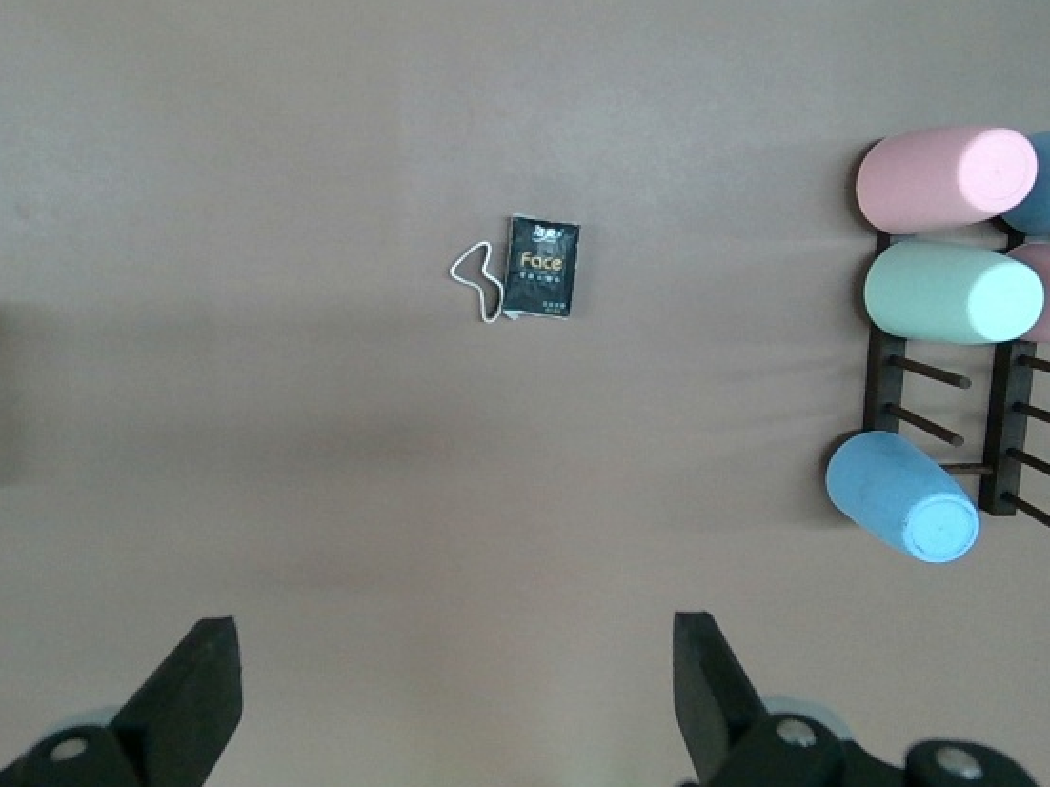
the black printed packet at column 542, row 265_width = 5.3 centimeters.
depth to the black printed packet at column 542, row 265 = 56.8 centimeters.
